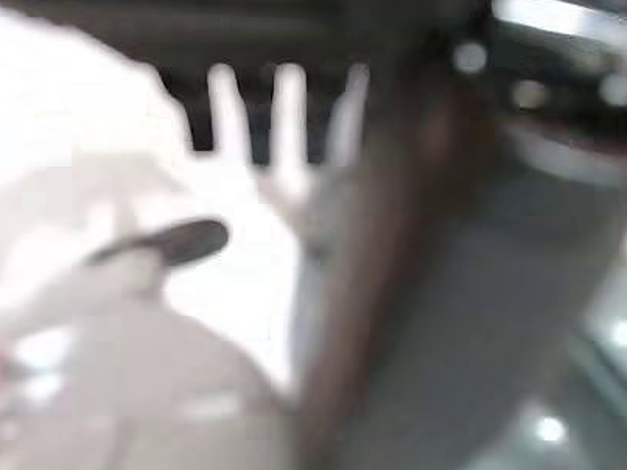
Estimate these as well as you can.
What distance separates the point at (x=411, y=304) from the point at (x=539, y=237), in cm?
1.8 centimetres
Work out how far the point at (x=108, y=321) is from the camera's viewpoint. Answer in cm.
Maybe 15.5 centimetres.
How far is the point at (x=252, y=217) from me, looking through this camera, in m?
Looks like 0.593 metres.
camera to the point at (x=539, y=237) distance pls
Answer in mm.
The point at (x=539, y=237) sits about 56 millimetres away.
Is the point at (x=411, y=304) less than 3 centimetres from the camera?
No
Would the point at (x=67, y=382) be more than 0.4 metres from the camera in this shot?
No
